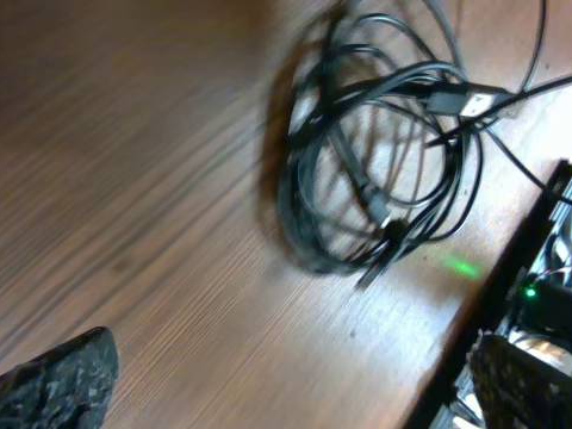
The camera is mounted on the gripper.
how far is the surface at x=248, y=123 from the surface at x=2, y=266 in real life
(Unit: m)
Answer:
0.094
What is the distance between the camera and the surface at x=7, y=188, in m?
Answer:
0.111
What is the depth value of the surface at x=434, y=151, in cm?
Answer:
25.6
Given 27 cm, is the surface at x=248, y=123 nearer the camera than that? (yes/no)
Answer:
Yes
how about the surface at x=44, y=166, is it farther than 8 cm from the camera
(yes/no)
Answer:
Yes
